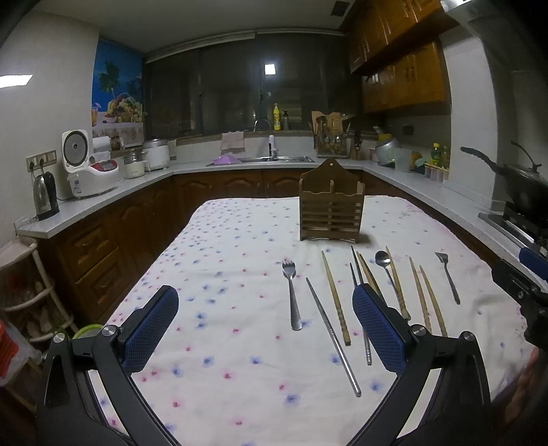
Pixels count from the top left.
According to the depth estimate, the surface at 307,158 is 170.7 centimeters from the camera.
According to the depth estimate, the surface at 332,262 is 39.7 centimeters from the camera.
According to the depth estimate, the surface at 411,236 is 46.6 centimeters from the camera.
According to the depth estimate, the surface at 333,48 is 158.1 centimeters from the camera.
